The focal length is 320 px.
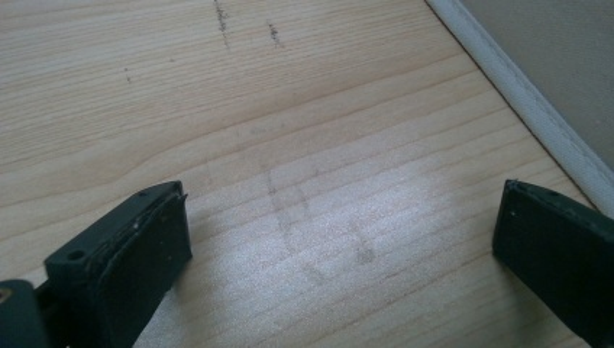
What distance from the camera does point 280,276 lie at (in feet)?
0.322

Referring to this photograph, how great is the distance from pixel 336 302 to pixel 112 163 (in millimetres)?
93

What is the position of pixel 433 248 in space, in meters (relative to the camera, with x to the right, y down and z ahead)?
(0.041, 0.024, 0.102)

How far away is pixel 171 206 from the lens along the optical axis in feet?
0.249

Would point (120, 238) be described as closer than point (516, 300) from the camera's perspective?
Yes

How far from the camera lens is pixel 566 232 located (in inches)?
2.70

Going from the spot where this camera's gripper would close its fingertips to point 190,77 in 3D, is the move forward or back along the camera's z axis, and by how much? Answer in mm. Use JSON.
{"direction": "forward", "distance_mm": 19}

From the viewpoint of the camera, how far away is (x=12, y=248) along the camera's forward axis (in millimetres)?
102

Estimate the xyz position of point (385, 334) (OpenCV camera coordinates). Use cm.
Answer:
(2.3, 4.7, 9.2)

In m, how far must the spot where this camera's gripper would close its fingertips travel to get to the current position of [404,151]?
0.031

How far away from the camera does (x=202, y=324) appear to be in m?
0.092

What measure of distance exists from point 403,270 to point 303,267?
0.104 ft

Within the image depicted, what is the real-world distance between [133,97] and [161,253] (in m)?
0.082

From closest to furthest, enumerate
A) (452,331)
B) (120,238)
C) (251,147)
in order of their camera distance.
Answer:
(120,238)
(452,331)
(251,147)

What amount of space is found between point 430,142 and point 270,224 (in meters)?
0.067

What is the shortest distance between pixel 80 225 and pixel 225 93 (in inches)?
2.76

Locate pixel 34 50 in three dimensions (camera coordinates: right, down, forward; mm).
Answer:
(-120, -55, 137)

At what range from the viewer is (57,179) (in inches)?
4.41

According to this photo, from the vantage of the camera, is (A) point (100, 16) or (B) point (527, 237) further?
(A) point (100, 16)

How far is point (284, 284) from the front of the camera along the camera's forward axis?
97 mm

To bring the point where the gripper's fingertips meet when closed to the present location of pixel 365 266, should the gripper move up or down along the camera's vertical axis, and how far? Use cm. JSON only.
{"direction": "down", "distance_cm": 2.2}

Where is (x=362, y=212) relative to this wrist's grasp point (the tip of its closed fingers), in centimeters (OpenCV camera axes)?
(0.9, 0.6, -0.6)

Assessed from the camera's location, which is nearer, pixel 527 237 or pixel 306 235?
pixel 527 237

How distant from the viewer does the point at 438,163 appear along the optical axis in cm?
11.6

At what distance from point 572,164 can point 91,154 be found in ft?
0.586

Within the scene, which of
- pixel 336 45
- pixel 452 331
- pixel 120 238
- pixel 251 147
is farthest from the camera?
pixel 336 45

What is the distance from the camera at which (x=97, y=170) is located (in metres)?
0.114
